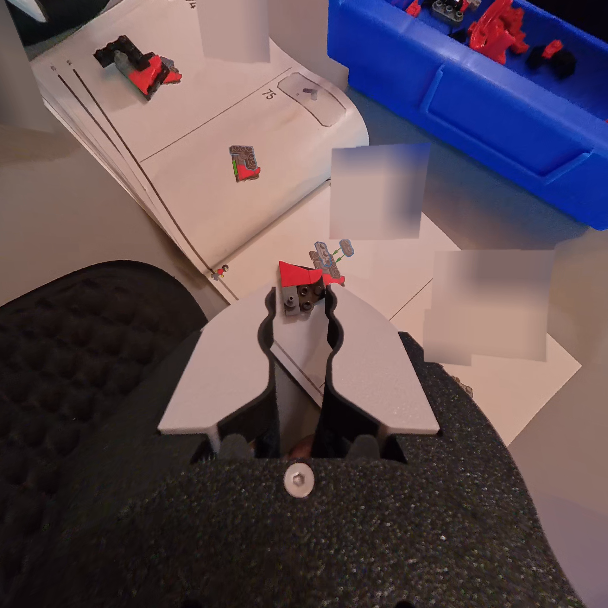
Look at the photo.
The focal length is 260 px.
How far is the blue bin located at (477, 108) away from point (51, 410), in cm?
Approx. 25 centimeters.
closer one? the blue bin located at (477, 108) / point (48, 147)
The blue bin located at (477, 108).
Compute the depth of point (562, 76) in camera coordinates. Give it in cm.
Approx. 17 centimeters.
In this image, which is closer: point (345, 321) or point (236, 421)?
Point (236, 421).
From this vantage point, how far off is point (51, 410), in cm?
Approx. 12 centimeters.
